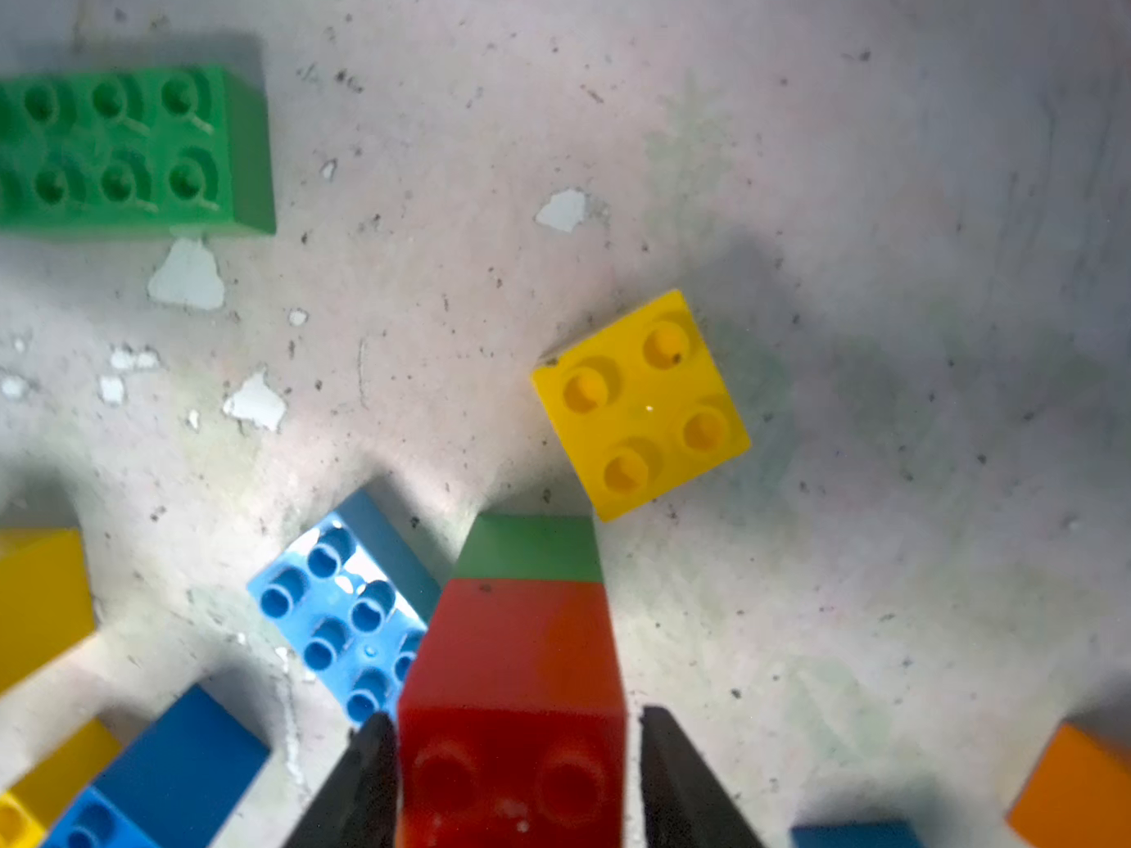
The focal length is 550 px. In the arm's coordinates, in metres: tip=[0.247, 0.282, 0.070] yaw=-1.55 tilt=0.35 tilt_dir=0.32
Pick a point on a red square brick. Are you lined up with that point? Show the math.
Red square brick: pixel (511, 641)
Spot straight below the gripper: (508, 734)
Gap right in the image ≈ 0.000 m
Gap up in the image ≈ 0.017 m
Image right, in the arm's axes = (cos(yaw), sin(yaw)) = (cos(-1.55), sin(-1.55)) = (0.021, -1.000)
Image up, in the arm's axes = (-sin(yaw), cos(yaw)) = (1.000, 0.021)
Move = gap right × image right + gap up × image up = 0.000 × (0.021, -1.000) + 0.017 × (1.000, 0.021) = (0.017, 0.000) m
Target = tip + move = (0.247, 0.282) + (0.017, 0.000) = (0.264, 0.282) m
Distance to move = √(0.017² + 0.000²) = 0.017 m
Lined up (within 0.02 m)? 0.017 < 0.02, so yes
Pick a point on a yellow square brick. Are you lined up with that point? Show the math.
Yellow square brick: pixel (639, 403)
Spot straight below the gripper: (508, 734)
Gap right in the image ≈ 0.022 m
Gap up in the image ≈ 0.052 m
Image right, in the arm's axes = (cos(yaw), sin(yaw)) = (cos(-1.55), sin(-1.55)) = (0.021, -1.000)
Image up, in the arm's axes = (-sin(yaw), cos(yaw)) = (1.000, 0.021)
Move = gap right × image right + gap up × image up = 0.022 × (0.021, -1.000) + 0.052 × (1.000, 0.021) = (0.052, -0.021) m
Target = tip + move = (0.247, 0.282) + (0.052, -0.021) = (0.299, 0.261) m
Distance to move = √(0.052² + (-0.021)²) = 0.056 m
Lined up (within 0.02 m)? 0.056 ≥ 0.02, so no
